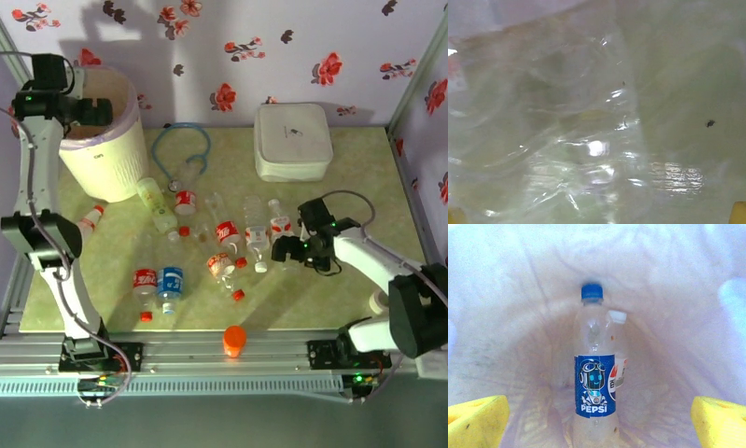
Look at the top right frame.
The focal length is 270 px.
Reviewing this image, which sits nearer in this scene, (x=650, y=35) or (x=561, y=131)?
(x=650, y=35)

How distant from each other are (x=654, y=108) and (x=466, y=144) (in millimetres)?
102

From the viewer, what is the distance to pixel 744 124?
105 millimetres

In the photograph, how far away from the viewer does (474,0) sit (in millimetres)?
121

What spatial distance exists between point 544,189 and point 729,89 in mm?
98

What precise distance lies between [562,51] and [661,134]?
5.6 centimetres

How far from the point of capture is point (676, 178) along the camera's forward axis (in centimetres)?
11.8

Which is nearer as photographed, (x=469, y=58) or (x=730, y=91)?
(x=730, y=91)

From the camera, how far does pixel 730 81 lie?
10.2 centimetres

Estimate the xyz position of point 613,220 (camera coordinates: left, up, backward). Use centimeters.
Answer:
(-0.8, -5.3, -13.2)

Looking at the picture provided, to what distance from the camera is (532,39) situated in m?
0.119

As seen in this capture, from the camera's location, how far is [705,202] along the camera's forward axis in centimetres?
11.7

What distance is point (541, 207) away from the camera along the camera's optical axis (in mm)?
141

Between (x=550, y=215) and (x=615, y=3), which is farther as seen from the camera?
(x=550, y=215)

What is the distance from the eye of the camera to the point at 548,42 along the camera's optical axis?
0.117m

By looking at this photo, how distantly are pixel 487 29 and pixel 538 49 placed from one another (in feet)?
0.089

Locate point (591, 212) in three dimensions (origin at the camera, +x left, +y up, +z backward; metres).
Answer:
(0.003, -0.050, -0.134)

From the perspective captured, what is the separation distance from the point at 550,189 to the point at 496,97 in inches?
2.12

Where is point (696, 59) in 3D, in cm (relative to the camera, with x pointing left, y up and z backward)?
(-3.8, 2.0, -10.4)

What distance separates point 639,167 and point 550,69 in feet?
0.195

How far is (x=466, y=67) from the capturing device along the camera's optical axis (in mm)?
132
